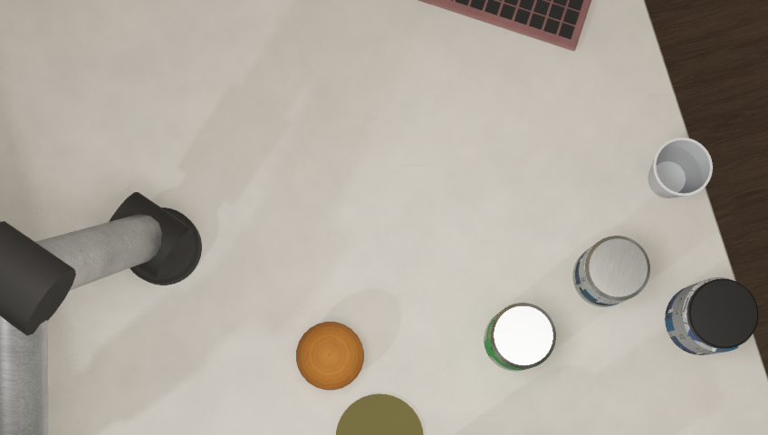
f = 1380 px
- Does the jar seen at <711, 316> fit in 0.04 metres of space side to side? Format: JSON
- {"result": false}
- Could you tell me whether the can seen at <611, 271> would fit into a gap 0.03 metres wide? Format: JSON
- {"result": false}
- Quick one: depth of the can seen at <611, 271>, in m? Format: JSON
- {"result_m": 1.55}
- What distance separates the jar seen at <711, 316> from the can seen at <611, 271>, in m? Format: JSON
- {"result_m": 0.12}
